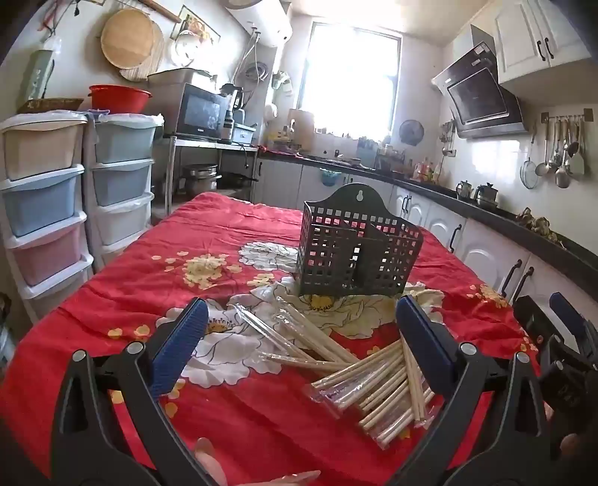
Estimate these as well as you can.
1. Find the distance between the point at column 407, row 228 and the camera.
around 35.4 cm
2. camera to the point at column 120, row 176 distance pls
around 65.3 cm
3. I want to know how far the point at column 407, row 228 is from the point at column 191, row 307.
around 34.9 cm
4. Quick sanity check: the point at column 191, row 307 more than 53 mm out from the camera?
yes
